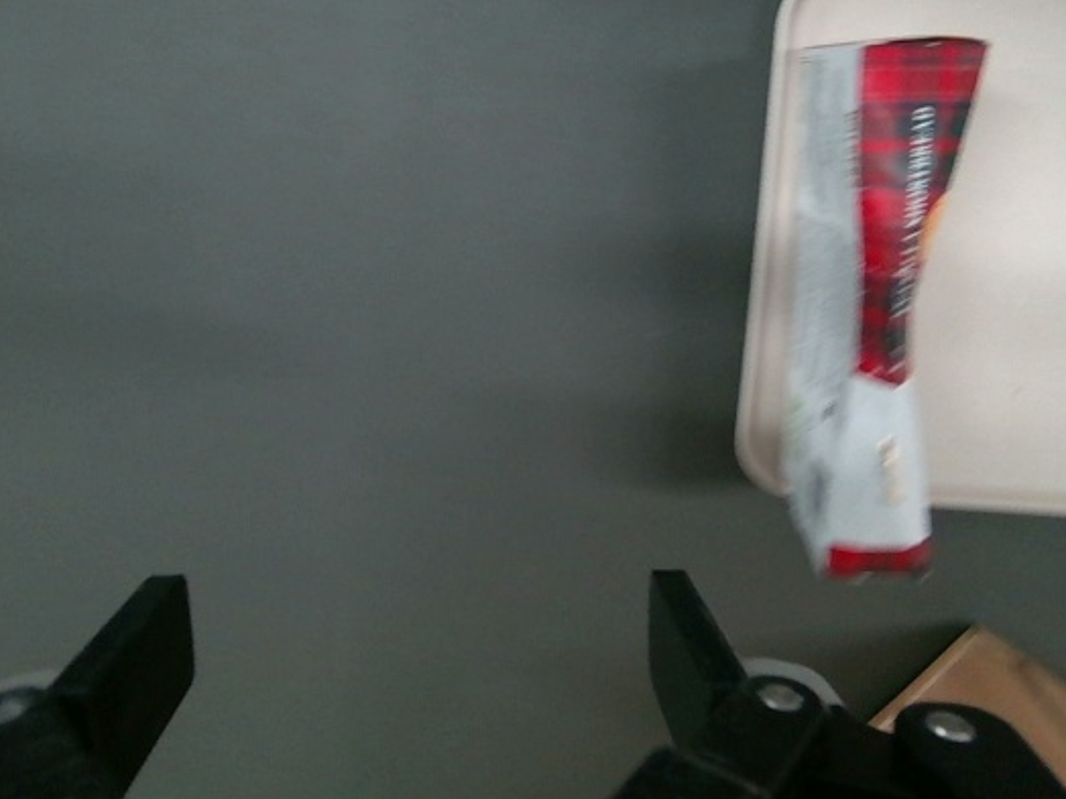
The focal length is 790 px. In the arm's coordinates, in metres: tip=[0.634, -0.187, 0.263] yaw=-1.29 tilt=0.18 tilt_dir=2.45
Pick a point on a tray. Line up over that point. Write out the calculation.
Tray: at (1036, 234)
Where the gripper would land: (519, 297)
Error right in the image ≈ 0.241 m
Error up in the image ≈ 0.038 m
Image right, in the arm's axes = (cos(yaw), sin(yaw)) = (cos(-1.29), sin(-1.29)) = (0.277, -0.961)
Image up, in the arm's axes = (-sin(yaw), cos(yaw)) = (0.961, 0.277)
Move = error right × image right + error up × image up = 0.241 × (0.277, -0.961) + 0.038 × (0.961, 0.277) = (0.103, -0.221) m
Goal = tip + move = (0.634, -0.187) + (0.103, -0.221) = (0.737, -0.408) m
Distance to move = √(0.103² + (-0.221)²) = 0.244 m
Lined up before moving (within 0.02 m)? 0.244 ≥ 0.02, so no
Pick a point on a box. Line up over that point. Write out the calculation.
Box: at (873, 295)
Where the gripper would land: (519, 297)
Error right in the image ≈ 0.136 m
Error up in the image ≈ 0.029 m
Image right, in the arm's axes = (cos(yaw), sin(yaw)) = (cos(-1.29), sin(-1.29)) = (0.277, -0.961)
Image up, in the arm's axes = (-sin(yaw), cos(yaw)) = (0.961, 0.277)
Move = error right × image right + error up × image up = 0.136 × (0.277, -0.961) + 0.029 × (0.961, 0.277) = (0.066, -0.123) m
Goal = tip + move = (0.634, -0.187) + (0.066, -0.123) = (0.700, -0.310) m
Distance to move = √(0.066² + (-0.123)²) = 0.140 m
Lined up before moving (within 0.02 m)? 0.140 ≥ 0.02, so no
